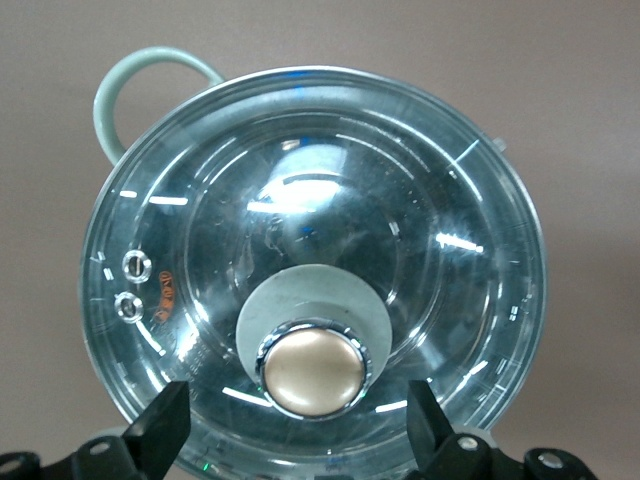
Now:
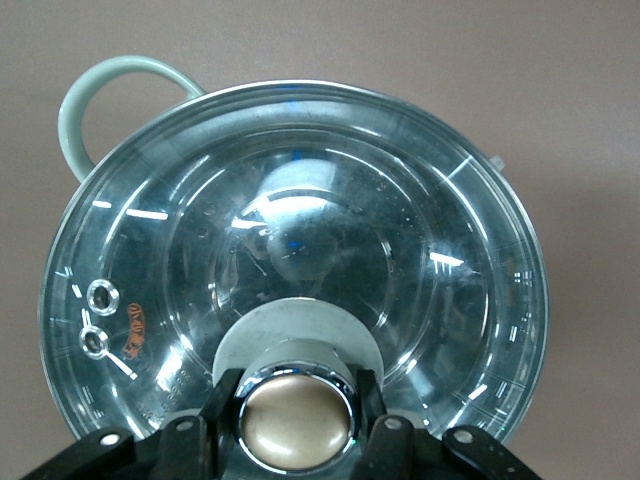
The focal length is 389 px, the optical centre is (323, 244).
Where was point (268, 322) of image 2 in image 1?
[287, 286]
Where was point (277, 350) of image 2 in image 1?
[295, 310]
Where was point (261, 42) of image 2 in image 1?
[274, 34]
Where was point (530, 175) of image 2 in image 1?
[534, 159]
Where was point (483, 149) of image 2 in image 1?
[487, 132]
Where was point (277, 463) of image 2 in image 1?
[296, 409]
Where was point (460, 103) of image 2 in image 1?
[466, 90]
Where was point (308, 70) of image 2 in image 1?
[319, 60]
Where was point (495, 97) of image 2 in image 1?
[500, 84]
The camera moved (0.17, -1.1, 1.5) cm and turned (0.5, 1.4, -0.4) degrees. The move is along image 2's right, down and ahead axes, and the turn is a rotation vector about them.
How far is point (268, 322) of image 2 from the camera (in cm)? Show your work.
Same point in image 1: (287, 286)
Lens distortion: small
Without the rotation = (287, 286) rotated by (-0.5, -1.4, 0.4) degrees = (277, 289)
Disparity in y = 289 - 322 = -33 px
Pixels from centre = 289 - 244 = 45 px
Depth = (focal length · move down - pixels from centre · move ahead) / disparity = (389 · (-1.1) - 45 · 1.5) / (-33) = (-427.9 - 67.5) / (-33) = -495.4 / (-33) = 15.0 cm
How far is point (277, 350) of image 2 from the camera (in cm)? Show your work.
Same point in image 1: (295, 310)
Lens distortion: small
Without the rotation = (295, 310) rotated by (-0.5, -1.4, 0.4) degrees = (285, 313)
Disparity in y = 313 - 350 = -37 px
Pixels from centre = 313 - 244 = 69 px
Depth = (focal length · move down - pixels from centre · move ahead) / disparity = (389 · (-1.1) - 69 · 1.5) / (-37) = (-427.9 - 103.5) / (-37) = -531.4 / (-37) = 14.4 cm
